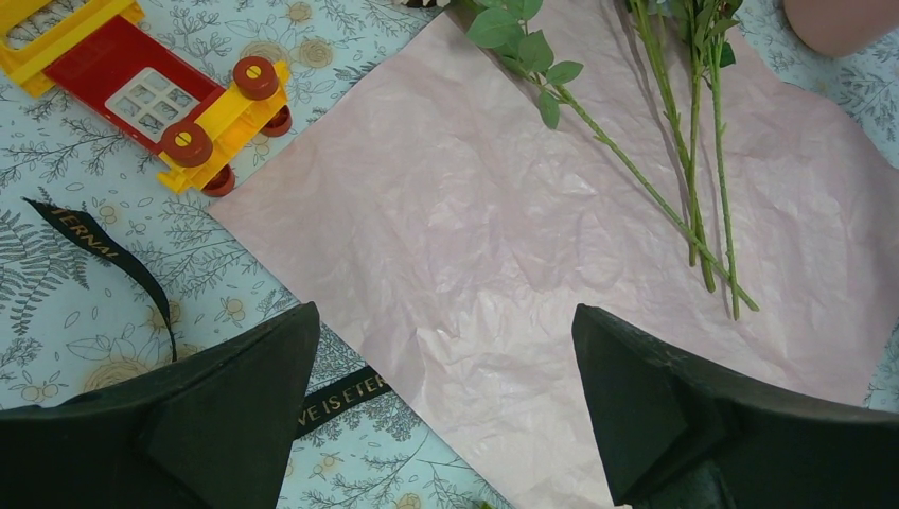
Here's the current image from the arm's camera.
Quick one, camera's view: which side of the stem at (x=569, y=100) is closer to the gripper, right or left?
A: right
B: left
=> B
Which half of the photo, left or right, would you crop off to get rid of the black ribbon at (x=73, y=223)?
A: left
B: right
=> A
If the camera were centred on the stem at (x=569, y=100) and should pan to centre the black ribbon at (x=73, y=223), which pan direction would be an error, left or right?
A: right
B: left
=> A
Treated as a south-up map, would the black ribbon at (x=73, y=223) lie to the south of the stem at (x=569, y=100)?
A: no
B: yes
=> A
